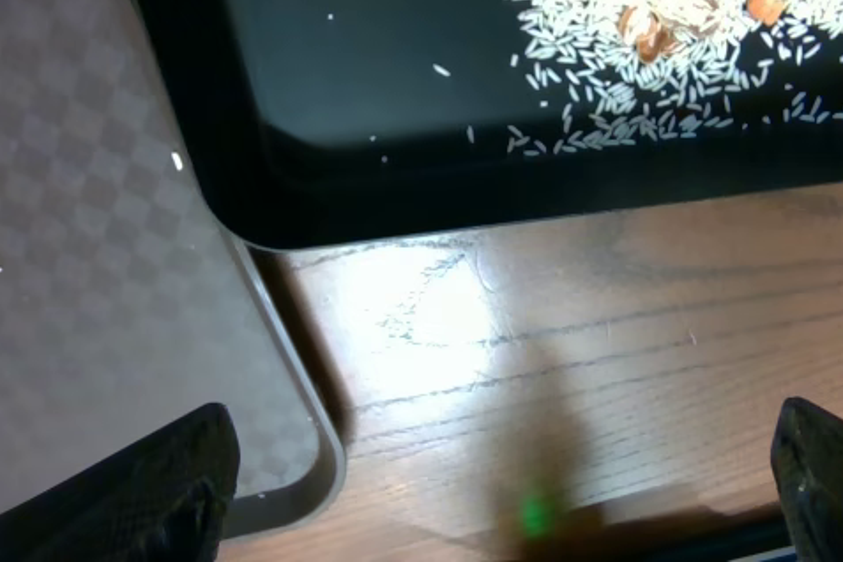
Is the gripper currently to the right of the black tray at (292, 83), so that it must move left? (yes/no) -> Yes.
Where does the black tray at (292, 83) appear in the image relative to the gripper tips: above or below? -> Above.
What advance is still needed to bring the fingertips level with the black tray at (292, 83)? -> 0.141 meters.
